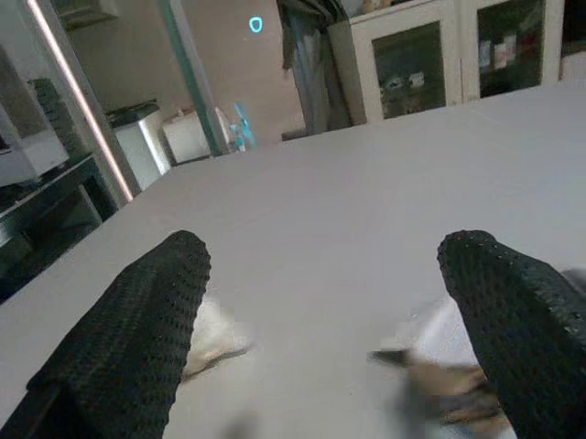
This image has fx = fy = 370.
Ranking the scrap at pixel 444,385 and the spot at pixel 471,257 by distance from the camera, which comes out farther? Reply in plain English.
Looking at the scrap at pixel 444,385 and the spot at pixel 471,257, the one further back is the scrap at pixel 444,385.
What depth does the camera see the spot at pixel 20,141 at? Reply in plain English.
The spot at pixel 20,141 is at a depth of 1031 mm.
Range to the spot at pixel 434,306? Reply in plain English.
The distance from the camera to the spot at pixel 434,306 comes out to 222 mm.
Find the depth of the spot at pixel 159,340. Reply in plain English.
The depth of the spot at pixel 159,340 is 72 mm.
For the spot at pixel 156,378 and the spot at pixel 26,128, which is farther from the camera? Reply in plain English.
Comparing the spot at pixel 26,128 and the spot at pixel 156,378, the more distant object is the spot at pixel 26,128.
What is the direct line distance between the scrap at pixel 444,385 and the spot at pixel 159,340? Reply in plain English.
Taking depth into account, the scrap at pixel 444,385 and the spot at pixel 159,340 are 153 mm apart.
